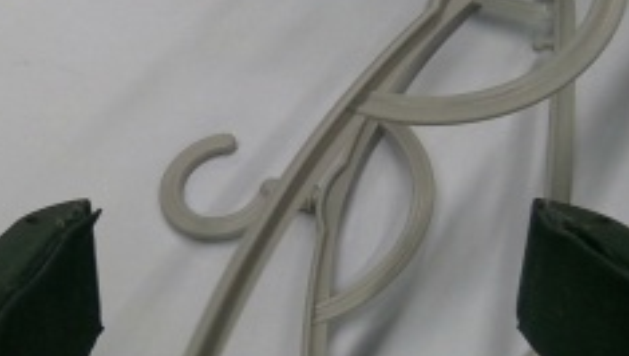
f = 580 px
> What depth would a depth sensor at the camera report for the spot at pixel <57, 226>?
approximately 82 mm
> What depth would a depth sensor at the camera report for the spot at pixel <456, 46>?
approximately 341 mm
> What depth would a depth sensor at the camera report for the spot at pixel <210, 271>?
approximately 266 mm
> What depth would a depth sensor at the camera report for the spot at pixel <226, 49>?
approximately 354 mm
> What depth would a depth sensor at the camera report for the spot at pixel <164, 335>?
approximately 248 mm
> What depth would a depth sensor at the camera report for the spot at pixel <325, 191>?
approximately 275 mm
